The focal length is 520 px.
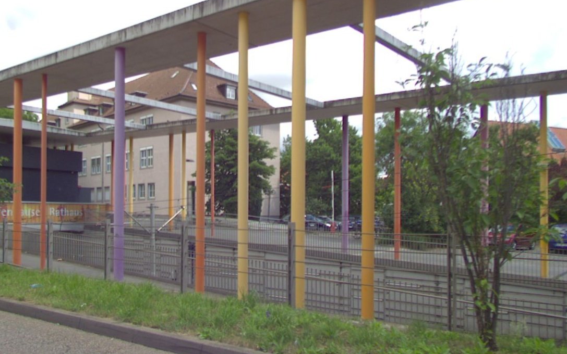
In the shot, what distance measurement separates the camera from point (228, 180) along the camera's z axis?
39.6 m

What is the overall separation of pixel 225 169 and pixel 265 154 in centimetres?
330

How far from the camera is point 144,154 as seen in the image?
5344 cm

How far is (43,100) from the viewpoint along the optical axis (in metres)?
20.2

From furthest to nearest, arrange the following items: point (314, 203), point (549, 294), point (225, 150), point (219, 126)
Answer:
point (314, 203)
point (225, 150)
point (219, 126)
point (549, 294)

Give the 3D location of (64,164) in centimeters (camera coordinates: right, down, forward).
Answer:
(-1492, -87, 3395)

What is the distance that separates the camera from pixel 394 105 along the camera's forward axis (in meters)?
22.1

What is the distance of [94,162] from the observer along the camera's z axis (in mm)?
60613

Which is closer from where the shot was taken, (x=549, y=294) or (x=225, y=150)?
(x=549, y=294)

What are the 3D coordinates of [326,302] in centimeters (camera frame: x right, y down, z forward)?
(180, 517, 2238)

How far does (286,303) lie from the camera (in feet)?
76.6

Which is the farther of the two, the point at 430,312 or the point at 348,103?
the point at 348,103

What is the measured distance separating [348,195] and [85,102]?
36.8 meters

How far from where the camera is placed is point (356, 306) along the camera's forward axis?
21.5 m

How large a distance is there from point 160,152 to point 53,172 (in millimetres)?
18480

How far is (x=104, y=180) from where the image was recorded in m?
58.9

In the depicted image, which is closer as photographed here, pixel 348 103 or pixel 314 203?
pixel 348 103

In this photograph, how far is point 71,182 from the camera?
34.7m

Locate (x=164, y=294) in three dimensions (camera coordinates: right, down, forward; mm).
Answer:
(-3316, 3192, 14056)

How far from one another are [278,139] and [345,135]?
24.4ft

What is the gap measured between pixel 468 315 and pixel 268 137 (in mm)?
40694

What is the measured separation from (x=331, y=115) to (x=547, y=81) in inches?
331

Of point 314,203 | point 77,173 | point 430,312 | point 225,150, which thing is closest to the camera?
point 430,312
